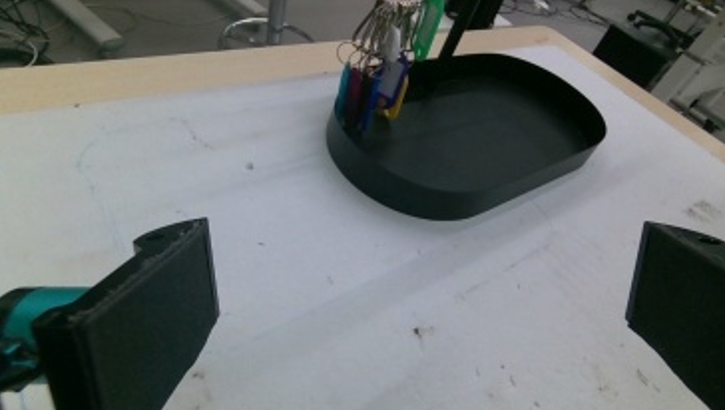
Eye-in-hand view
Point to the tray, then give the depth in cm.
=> (455,200), 29.1 centimeters
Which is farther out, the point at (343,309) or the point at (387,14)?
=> The point at (387,14)
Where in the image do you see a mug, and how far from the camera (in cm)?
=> This photo doesn't show any mug.
